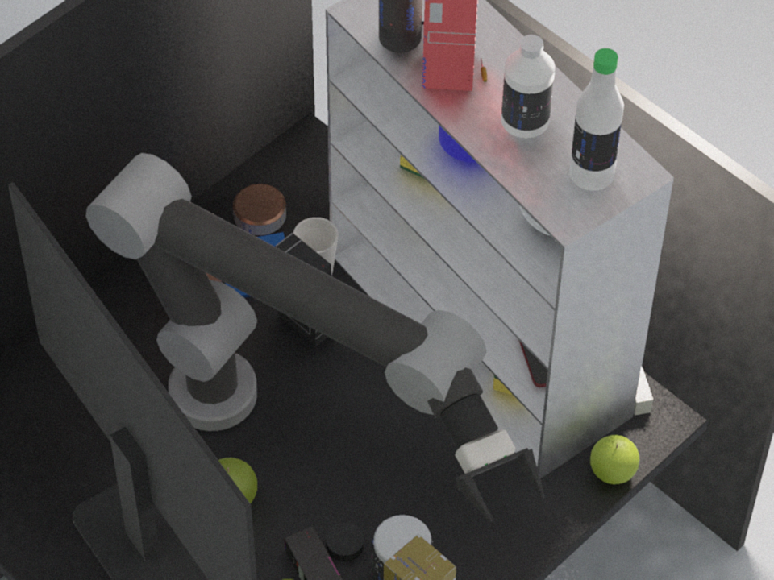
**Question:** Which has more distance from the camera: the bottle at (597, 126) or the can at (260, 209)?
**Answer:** the can

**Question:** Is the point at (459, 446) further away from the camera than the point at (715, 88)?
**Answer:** no

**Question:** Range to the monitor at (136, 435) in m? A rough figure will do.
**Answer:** 3.2 metres

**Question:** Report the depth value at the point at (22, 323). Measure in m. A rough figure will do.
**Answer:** 3.6 metres

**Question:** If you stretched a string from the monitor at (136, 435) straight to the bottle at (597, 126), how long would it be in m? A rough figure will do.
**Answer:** 0.8 metres

